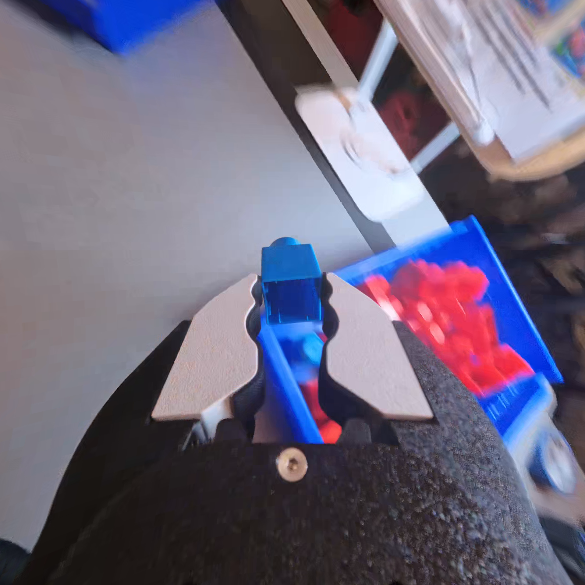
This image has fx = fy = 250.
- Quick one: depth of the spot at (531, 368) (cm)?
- Estimated at 30 centimetres.
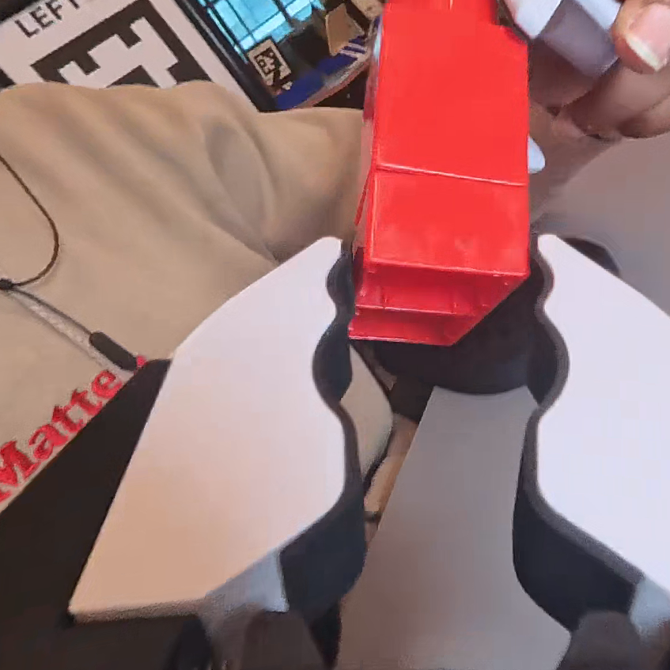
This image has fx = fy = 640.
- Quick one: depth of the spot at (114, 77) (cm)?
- Estimated at 76 centimetres.
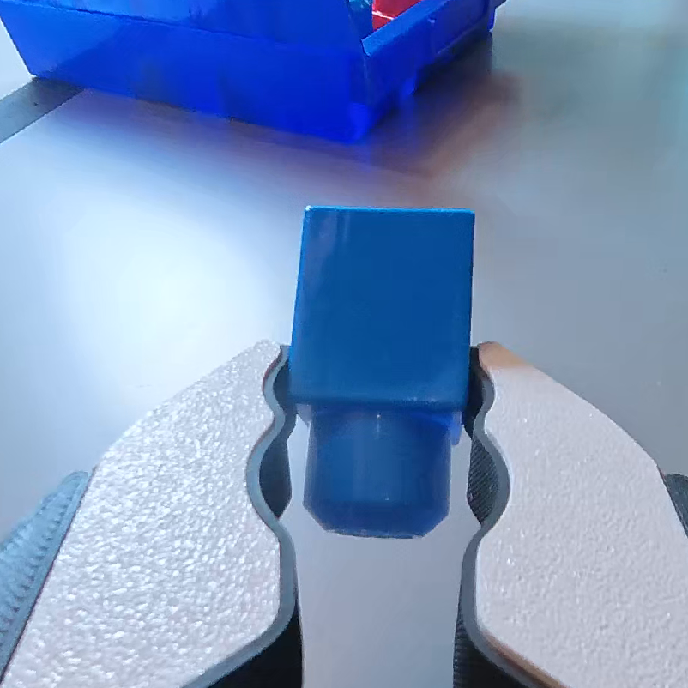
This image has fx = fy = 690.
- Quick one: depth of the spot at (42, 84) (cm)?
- Estimated at 50 centimetres.
